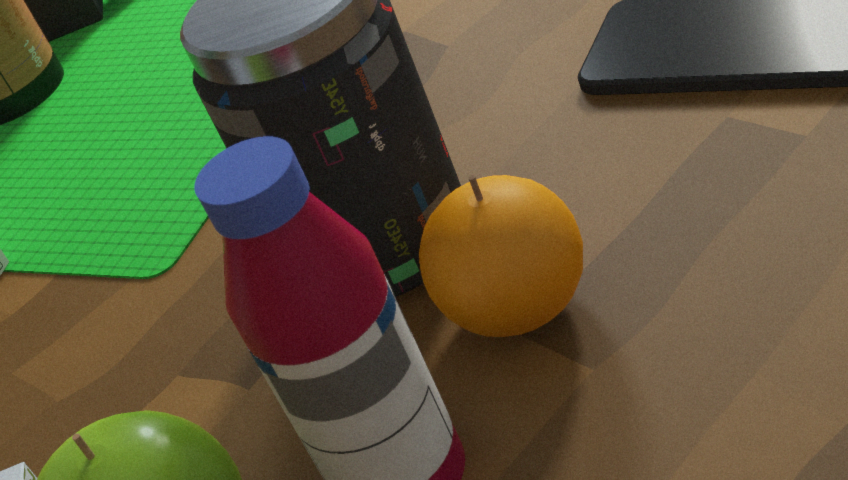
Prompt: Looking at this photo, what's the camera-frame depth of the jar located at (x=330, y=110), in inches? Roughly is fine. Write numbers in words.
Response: eighteen inches

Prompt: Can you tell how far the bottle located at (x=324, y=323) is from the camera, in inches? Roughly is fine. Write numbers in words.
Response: fourteen inches

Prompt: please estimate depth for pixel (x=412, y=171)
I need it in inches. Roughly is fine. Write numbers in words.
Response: nineteen inches

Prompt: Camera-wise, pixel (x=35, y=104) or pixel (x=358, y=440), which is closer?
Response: pixel (x=358, y=440)

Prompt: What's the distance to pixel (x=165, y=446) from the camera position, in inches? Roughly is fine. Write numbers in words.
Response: sixteen inches

